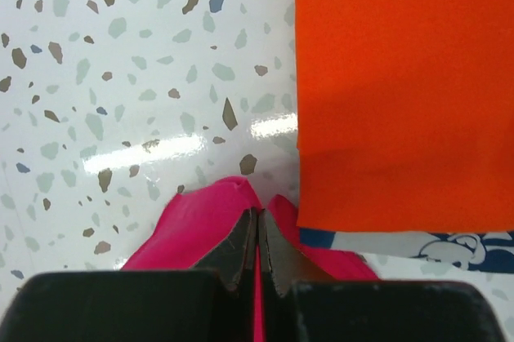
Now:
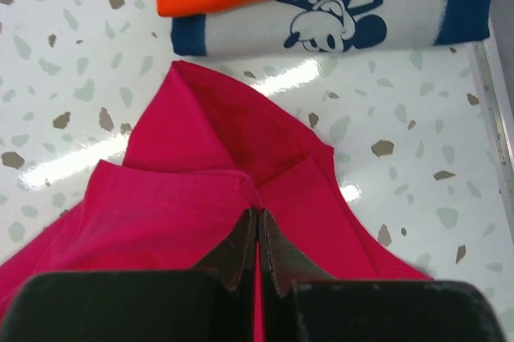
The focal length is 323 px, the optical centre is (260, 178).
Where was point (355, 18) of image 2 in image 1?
[487, 247]
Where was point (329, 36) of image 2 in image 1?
[457, 262]
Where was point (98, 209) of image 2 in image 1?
out of view
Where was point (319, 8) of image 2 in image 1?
[454, 240]
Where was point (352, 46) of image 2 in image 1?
[477, 270]
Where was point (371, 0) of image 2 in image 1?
[509, 238]
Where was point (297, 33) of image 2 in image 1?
[425, 255]
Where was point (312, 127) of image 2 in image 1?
hidden
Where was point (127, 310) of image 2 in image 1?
on the gripper
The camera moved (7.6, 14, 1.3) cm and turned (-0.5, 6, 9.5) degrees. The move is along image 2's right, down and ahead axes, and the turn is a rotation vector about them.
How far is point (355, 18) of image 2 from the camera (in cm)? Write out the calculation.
In image 1: (487, 247)
Lens distortion: small
Without the rotation = (487, 247) rotated by (0.5, -6, -9.5) degrees = (447, 207)
Parallax in y = 207 - 18 = 189 px
Pixels from centre = 207 - 178 = 29 px
Depth = (focal length * move down - pixels from centre * move ahead) / parallax = (323 * 14 - 29 * 1.3) / 189 = (4522 - 37.7) / 189 = 4484.3 / 189 = 23.7 cm
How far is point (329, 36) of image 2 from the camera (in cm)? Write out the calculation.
In image 1: (457, 262)
Lens distortion: small
Without the rotation = (457, 262) rotated by (0.5, -6, -9.5) degrees = (423, 225)
Parallax in y = 225 - 36 = 189 px
Pixels from centre = 225 - 178 = 47 px
Depth = (focal length * move down - pixels from centre * move ahead) / parallax = (323 * 14 - 47 * 1.3) / 189 = (4522 - 61.1) / 189 = 4460.9 / 189 = 23.6 cm
